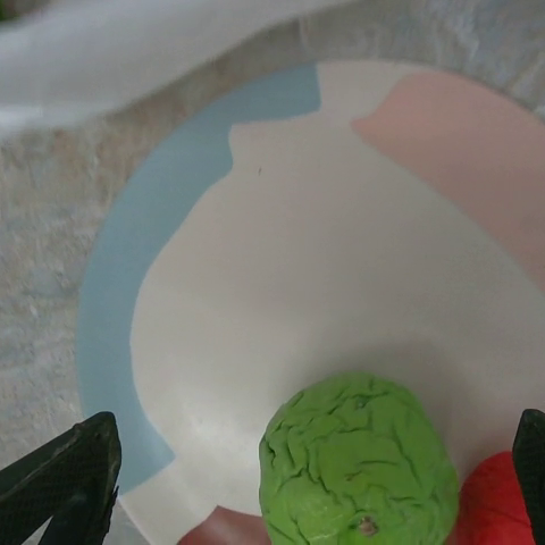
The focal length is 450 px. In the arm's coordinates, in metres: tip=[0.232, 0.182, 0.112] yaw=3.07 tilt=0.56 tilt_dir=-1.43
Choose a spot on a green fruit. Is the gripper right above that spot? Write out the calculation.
Green fruit: pixel (355, 466)
Spot straight below the gripper: (339, 390)
Offset right in the image: about 0.005 m
Offset up in the image: about -0.020 m
Image right, in the arm's axes = (cos(yaw), sin(yaw)) = (cos(3.07), sin(3.07)) = (-0.997, 0.072)
Image up, in the arm's axes = (-sin(yaw), cos(yaw)) = (-0.072, -0.997)
Move = offset right * image right + offset up * image up = 0.005 * (-0.997, 0.072) + (-0.020) * (-0.072, -0.997) = (-0.004, 0.020) m
New position = tip + move = (0.232, 0.182) + (-0.004, 0.020) = (0.228, 0.202) m
Distance to move = sqrt((-0.004)^2 + 0.020^2) = 0.02040 m
Lined up (within 0.02 m)? 0.02040 >= 0.02, so no
